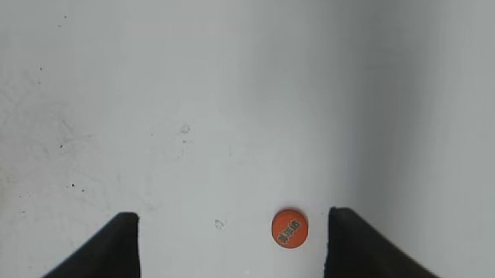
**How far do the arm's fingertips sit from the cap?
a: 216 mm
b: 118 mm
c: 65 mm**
a

